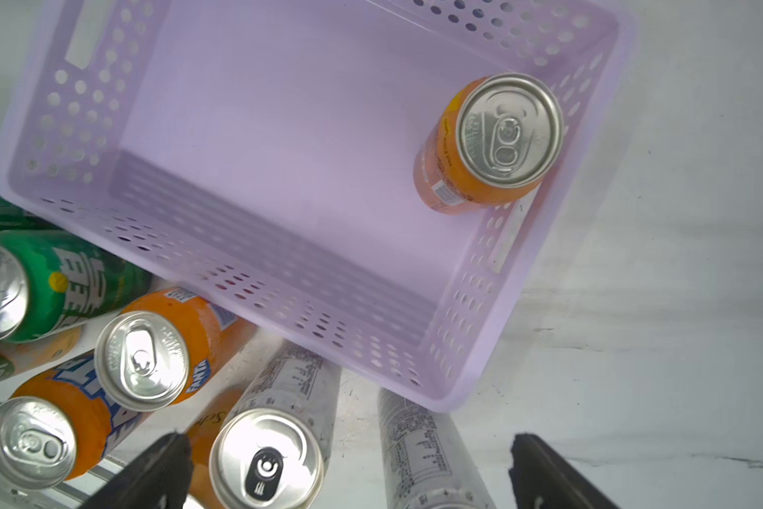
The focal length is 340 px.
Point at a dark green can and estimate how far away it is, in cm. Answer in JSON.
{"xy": [20, 283], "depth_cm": 19.3}
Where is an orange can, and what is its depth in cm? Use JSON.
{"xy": [489, 151], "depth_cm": 17.6}
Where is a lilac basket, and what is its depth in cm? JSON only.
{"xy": [231, 97], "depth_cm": 28.7}
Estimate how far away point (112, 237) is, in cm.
22.6
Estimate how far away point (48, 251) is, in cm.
20.6
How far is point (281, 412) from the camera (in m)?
0.16
